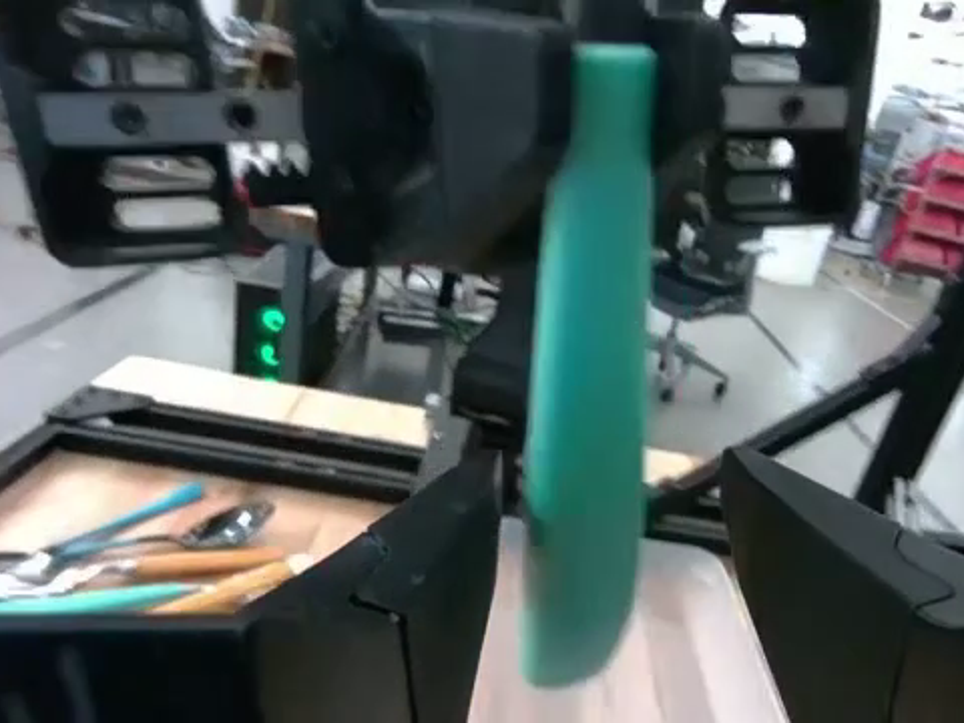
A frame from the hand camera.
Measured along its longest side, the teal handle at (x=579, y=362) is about 9.3 cm.
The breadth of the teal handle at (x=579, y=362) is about 1.6 cm.
